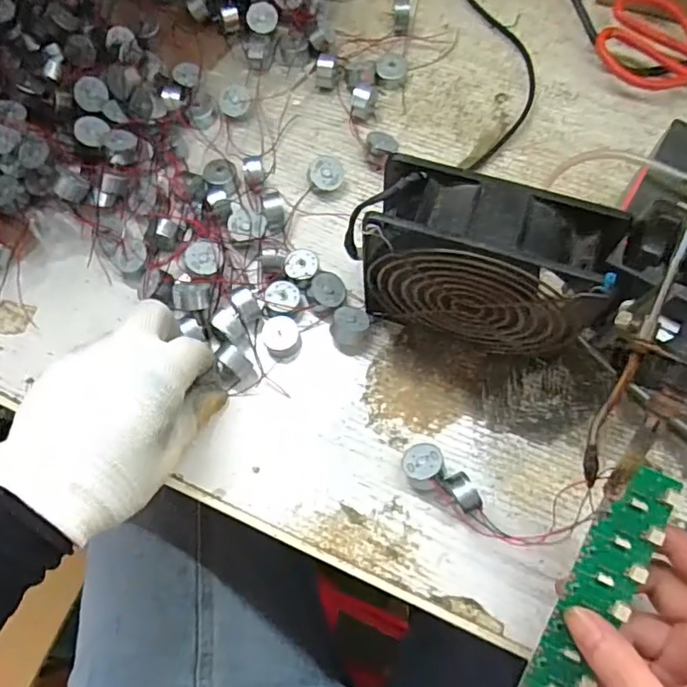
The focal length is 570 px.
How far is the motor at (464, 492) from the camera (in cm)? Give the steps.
Endpoints: (452, 474), (476, 511)
True span ≈ 2.5 cm
Span in the image = √((476 - 452)² + (511 - 474)²) = 44 px
Depth = focal length · true span / span in the image = 570 · 2.5 / 44 = 32.4 cm
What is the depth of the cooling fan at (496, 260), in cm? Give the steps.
Endpoints: (346, 228), (609, 298)
True span ≈ 15.3 cm
Span in the image = √((609 - 346)² + (298 - 228)²) = 272 px
Depth = focal length · true span / span in the image = 570 · 15.3 / 272 = 32.1 cm
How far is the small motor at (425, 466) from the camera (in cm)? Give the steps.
Endpoints: (423, 442), (423, 491)
True span ≈ 2.9 cm
Span in the image = 491 - 442 = 49 px
Depth = focal length · true span / span in the image = 570 · 2.9 / 49 = 33.7 cm
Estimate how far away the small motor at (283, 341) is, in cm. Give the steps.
Endpoints: (281, 315), (281, 361)
True span ≈ 3.0 cm
Span in the image = 361 - 315 = 46 px
Depth = focal length · true span / span in the image = 570 · 3.0 / 46 = 37.2 cm
